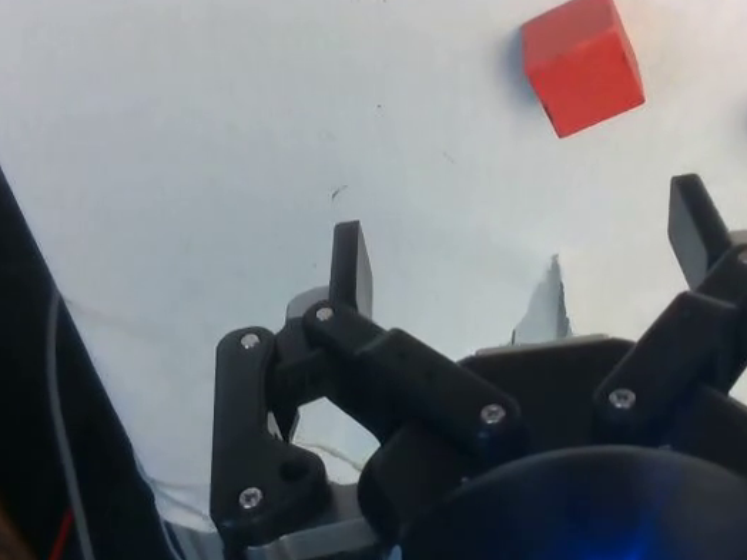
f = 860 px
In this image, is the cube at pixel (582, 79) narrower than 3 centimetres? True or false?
false

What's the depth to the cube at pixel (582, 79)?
45.2 centimetres

